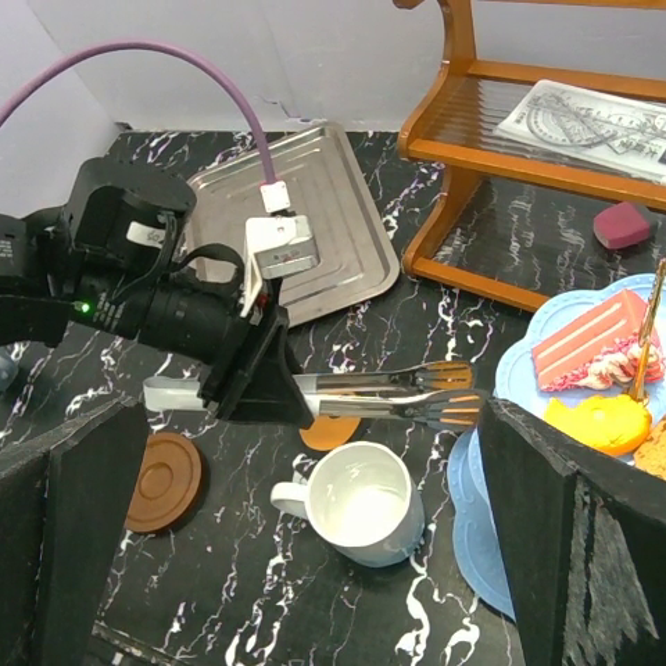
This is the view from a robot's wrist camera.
gap fingertips the white mug at (x=357, y=500) - 40.2 cm
